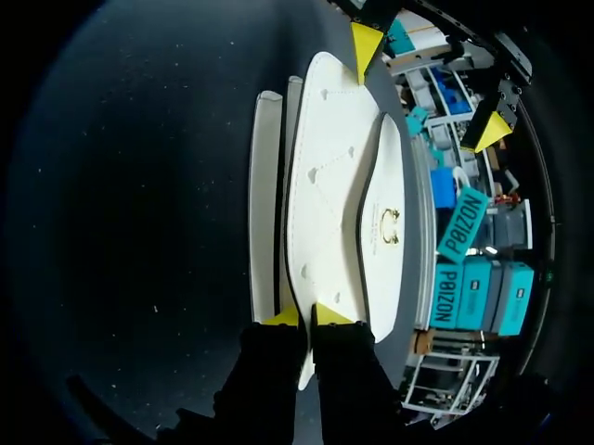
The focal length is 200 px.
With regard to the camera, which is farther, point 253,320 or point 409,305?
point 409,305

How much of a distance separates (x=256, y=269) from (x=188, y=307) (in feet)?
0.149

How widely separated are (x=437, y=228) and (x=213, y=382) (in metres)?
1.013

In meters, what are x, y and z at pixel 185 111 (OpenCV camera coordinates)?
(-0.067, -0.065, 0.078)

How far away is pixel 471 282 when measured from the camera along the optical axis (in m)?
0.673

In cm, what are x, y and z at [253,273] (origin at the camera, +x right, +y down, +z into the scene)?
(-3.1, 2.5, 11.0)

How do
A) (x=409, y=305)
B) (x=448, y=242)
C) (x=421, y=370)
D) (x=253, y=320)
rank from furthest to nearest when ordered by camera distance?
(x=421, y=370) → (x=448, y=242) → (x=409, y=305) → (x=253, y=320)

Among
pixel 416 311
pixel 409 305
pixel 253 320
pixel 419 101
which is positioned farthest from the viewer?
pixel 419 101

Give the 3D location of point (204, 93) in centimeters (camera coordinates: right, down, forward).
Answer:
(-6.2, -8.3, 8.5)

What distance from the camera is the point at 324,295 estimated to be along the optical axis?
109 mm

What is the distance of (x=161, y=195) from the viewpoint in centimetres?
7.4

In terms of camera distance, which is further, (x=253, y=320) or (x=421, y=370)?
(x=421, y=370)

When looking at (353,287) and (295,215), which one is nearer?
(295,215)

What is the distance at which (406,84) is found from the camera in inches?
91.17

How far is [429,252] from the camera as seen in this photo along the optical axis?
2.635ft

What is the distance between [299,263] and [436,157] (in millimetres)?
2133

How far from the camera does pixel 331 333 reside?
75mm

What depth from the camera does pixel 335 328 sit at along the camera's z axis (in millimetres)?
77

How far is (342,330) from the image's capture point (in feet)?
0.249

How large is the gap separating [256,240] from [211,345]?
68mm

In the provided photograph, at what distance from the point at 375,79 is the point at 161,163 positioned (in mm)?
449

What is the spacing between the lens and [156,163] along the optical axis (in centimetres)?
7.0

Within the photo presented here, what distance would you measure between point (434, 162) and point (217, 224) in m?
1.315
